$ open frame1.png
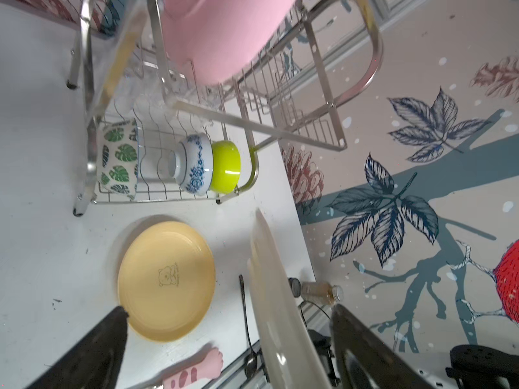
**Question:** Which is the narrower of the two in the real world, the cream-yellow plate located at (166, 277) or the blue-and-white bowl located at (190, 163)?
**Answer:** blue-and-white bowl

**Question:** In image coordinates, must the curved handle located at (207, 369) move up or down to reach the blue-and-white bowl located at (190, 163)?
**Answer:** up

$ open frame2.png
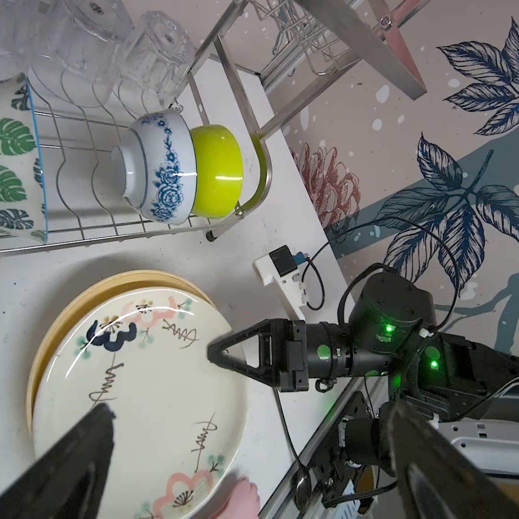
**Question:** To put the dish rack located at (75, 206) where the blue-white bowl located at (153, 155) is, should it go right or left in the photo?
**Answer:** right

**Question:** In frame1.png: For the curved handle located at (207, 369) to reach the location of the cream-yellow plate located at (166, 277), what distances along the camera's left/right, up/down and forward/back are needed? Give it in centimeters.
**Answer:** 8.1 to the left, then 15.9 up, then 1.1 forward

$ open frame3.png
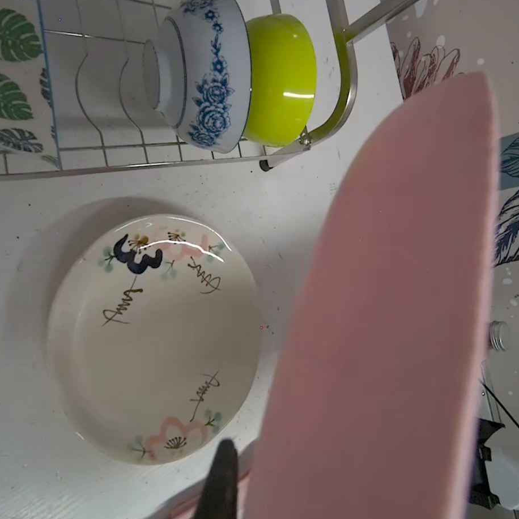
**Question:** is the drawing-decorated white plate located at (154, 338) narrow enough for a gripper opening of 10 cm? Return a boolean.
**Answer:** False

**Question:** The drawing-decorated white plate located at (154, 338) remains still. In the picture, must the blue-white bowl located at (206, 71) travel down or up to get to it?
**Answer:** down

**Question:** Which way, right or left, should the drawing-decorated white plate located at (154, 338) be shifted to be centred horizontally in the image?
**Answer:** right

